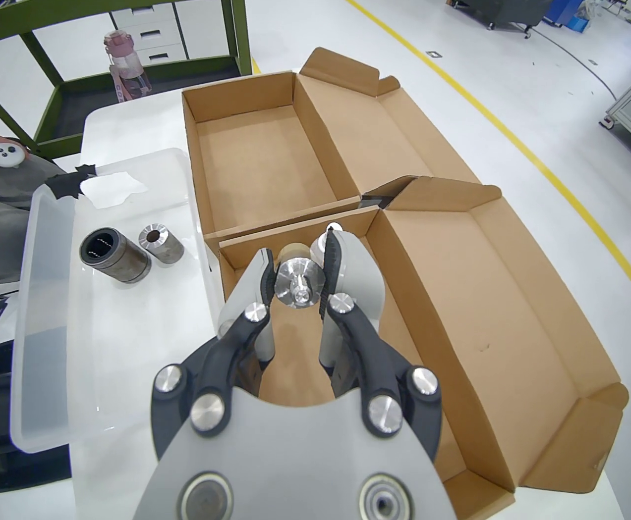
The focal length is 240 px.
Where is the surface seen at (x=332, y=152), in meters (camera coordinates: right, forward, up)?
(0.025, 0.361, 0.167)

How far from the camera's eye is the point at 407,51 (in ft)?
6.003

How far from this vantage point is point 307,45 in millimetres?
1729

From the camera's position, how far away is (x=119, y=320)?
300 millimetres

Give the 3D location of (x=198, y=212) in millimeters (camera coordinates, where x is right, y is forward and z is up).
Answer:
(-135, 263, 54)

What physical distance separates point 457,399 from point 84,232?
1.822 ft

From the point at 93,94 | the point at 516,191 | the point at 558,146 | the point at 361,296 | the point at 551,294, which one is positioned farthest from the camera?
the point at 558,146

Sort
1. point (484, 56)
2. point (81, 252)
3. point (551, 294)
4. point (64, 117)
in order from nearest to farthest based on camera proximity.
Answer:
point (81, 252) < point (551, 294) < point (64, 117) < point (484, 56)

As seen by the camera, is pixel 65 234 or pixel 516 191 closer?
pixel 65 234

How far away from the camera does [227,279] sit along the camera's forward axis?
0.280m

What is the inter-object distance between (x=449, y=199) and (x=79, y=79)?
3.976 ft

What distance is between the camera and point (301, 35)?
179.6 cm

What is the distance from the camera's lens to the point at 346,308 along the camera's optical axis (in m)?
0.088

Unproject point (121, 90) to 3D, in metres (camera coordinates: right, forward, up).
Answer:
(-0.608, 0.660, 0.531)

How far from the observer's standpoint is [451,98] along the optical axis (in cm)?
158.6

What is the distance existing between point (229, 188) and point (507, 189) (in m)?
1.510

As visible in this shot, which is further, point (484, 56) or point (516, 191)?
point (484, 56)

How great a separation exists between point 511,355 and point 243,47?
0.804 meters

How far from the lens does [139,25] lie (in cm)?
127.9

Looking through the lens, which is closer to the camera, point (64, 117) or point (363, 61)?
point (64, 117)

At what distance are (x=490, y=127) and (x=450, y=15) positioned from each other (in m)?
2.108

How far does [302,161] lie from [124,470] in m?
0.484

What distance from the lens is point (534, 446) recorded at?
0.747ft
